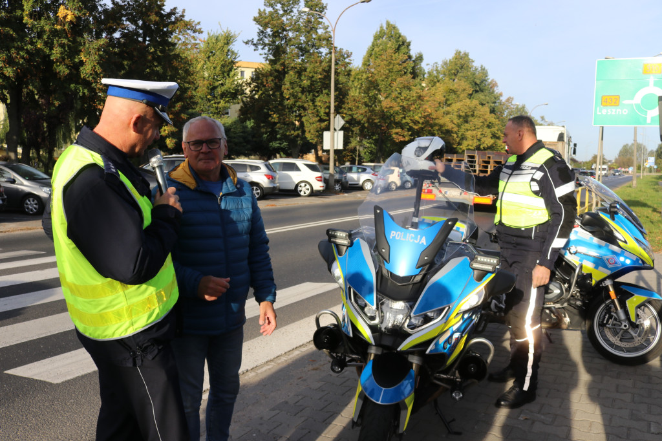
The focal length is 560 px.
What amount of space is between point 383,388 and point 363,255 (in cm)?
80

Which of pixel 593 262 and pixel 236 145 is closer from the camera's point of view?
pixel 593 262

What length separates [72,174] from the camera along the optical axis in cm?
183

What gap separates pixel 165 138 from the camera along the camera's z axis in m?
26.6

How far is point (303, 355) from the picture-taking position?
488 centimetres

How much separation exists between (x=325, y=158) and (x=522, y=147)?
161 ft

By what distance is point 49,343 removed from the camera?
201 inches

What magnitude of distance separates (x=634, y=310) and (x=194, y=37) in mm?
26216

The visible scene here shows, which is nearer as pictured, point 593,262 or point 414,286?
point 414,286

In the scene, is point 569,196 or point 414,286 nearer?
point 414,286

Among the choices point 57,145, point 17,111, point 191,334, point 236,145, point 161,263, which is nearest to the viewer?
point 161,263

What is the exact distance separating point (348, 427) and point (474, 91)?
251 feet

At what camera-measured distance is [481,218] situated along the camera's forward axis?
36.5 feet

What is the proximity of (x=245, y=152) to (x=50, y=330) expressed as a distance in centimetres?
3674

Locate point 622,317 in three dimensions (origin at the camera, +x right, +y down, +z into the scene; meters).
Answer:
(2.31, 0.77, 4.48)

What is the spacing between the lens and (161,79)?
22.7 metres

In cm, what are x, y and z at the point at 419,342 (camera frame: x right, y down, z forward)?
(46, 63, 292)

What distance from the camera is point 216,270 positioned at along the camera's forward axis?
2.79 metres

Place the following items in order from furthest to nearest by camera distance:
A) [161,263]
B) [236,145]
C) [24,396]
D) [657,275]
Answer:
1. [236,145]
2. [657,275]
3. [24,396]
4. [161,263]

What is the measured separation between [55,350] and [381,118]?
37767 mm

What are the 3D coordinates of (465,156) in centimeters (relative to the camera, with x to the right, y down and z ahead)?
(511, -244, 2144)

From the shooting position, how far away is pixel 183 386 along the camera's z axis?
2.78 m

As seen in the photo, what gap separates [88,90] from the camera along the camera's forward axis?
20.3 m
